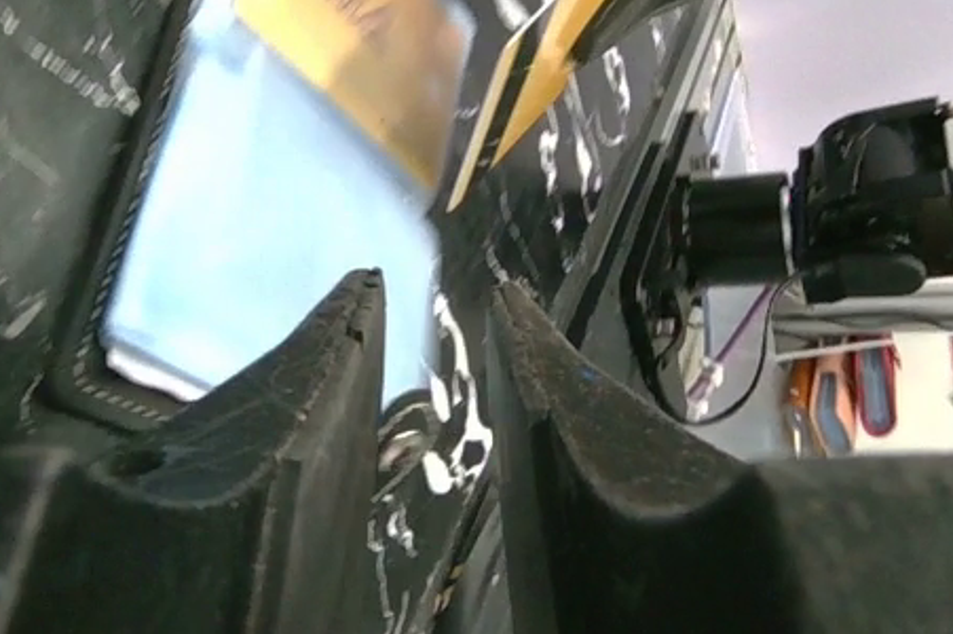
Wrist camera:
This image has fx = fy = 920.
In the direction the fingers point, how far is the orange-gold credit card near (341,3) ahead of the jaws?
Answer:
About 9 centimetres.
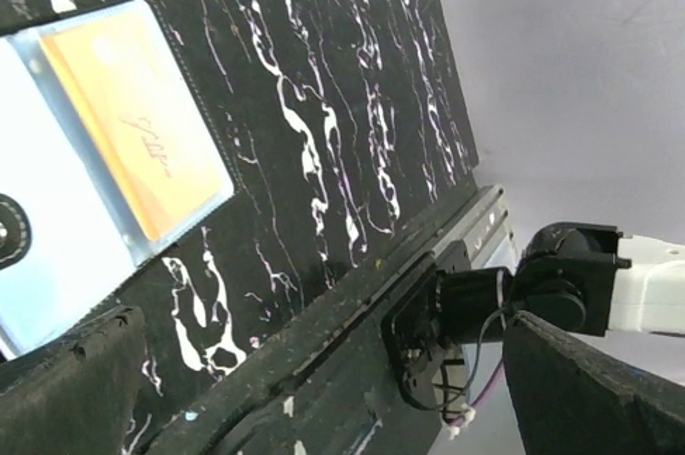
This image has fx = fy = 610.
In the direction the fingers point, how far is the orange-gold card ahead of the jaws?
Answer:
About 13 centimetres.
